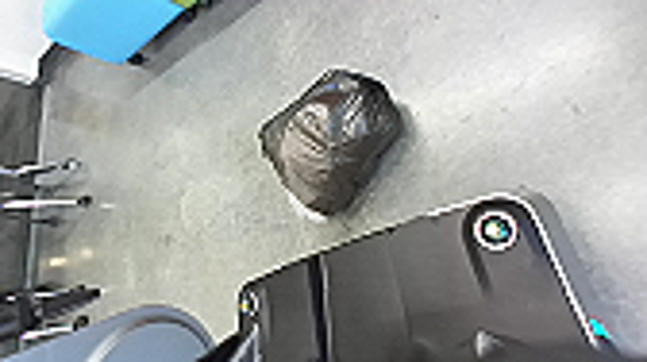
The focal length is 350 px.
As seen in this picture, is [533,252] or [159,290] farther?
[159,290]

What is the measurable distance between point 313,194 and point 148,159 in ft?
3.840

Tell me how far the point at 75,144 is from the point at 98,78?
1.526ft

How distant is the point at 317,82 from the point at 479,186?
1.502 feet

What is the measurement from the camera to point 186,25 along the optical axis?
1.642 m

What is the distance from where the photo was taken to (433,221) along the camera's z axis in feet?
1.859

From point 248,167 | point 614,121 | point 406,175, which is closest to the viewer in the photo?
point 614,121

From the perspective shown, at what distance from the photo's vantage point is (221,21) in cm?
147.7

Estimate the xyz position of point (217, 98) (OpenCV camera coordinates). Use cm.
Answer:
(-42.9, -34.0, 141.9)

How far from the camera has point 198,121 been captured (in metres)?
1.474

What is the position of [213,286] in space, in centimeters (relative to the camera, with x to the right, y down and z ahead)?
(-39.9, 38.8, 127.4)

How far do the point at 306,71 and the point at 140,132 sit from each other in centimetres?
107.0

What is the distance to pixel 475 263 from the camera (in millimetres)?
508

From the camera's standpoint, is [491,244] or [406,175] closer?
[491,244]

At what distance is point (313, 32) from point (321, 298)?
857 millimetres

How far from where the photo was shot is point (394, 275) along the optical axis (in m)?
0.624

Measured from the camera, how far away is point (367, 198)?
947mm

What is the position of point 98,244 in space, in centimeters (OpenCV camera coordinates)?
(-121.0, 34.2, 187.3)

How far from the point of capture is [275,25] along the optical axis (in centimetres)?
127.1

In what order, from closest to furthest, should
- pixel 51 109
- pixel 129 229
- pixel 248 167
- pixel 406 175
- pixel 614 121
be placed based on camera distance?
1. pixel 614 121
2. pixel 406 175
3. pixel 248 167
4. pixel 129 229
5. pixel 51 109

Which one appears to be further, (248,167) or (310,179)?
(248,167)

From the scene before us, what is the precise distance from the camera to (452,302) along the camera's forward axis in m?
0.516

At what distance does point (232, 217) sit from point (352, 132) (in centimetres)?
65.6
